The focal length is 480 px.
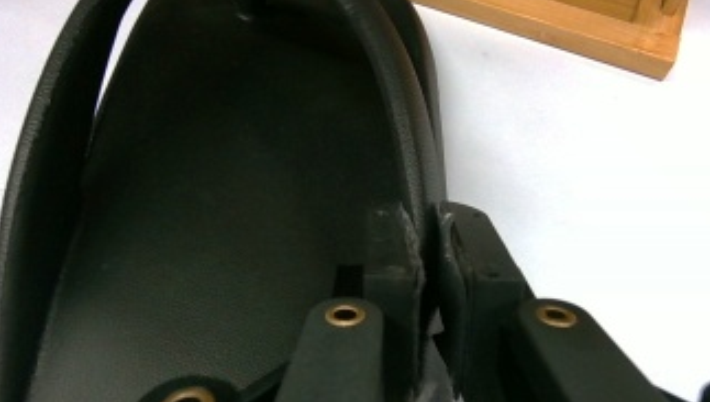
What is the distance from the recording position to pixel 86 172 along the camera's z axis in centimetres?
17.6

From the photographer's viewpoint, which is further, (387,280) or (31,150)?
(31,150)

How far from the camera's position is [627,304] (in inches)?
5.43

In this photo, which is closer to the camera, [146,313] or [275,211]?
[146,313]

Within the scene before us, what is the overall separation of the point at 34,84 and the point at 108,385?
13.5 cm

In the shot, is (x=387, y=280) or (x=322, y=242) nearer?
(x=387, y=280)

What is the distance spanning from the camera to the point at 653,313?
0.447 ft

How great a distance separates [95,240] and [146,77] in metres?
0.070

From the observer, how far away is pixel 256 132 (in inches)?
7.01

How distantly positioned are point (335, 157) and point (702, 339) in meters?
0.126

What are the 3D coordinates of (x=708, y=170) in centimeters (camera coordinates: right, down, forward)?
(13.0, -1.1, 16.8)

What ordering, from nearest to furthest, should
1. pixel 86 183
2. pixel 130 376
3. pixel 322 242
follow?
1. pixel 130 376
2. pixel 322 242
3. pixel 86 183

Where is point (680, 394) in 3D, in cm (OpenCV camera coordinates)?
(8.7, 5.2, 12.1)

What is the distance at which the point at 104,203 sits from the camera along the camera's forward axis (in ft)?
0.556

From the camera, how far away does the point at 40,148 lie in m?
0.155

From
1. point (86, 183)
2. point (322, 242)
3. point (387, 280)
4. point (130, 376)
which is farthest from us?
point (86, 183)

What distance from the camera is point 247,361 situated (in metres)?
0.124

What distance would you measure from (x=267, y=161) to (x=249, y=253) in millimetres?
37

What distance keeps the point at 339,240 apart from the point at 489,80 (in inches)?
3.91

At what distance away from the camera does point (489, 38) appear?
0.213 meters

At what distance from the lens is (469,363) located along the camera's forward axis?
3.00 inches

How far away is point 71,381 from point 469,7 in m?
0.207

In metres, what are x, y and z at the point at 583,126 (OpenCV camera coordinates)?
(0.089, -0.029, 0.181)
